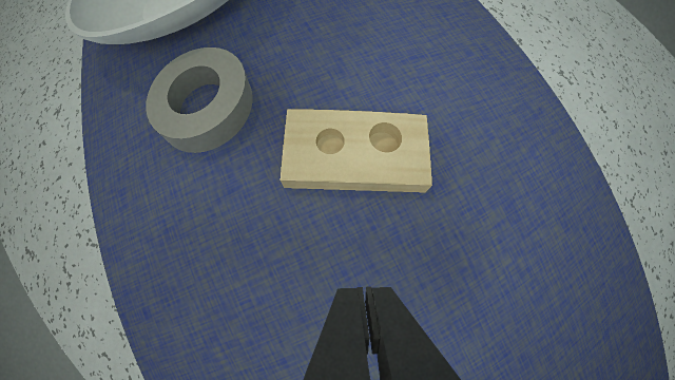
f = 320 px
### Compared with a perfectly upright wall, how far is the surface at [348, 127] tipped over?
90 degrees

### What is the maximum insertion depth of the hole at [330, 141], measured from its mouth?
0.7 centimetres

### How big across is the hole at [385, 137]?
1.7 centimetres

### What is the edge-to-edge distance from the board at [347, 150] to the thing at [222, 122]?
2.4 centimetres

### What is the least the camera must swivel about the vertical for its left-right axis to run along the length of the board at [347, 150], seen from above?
2 degrees

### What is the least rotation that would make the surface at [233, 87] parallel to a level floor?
0 degrees

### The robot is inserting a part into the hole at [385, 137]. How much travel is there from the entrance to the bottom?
1.1 centimetres

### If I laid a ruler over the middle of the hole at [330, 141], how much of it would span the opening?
1.4 centimetres

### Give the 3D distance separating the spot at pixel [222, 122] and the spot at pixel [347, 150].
6.5 centimetres

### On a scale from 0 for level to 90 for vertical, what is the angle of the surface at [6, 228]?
0 degrees

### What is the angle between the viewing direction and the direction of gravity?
16 degrees

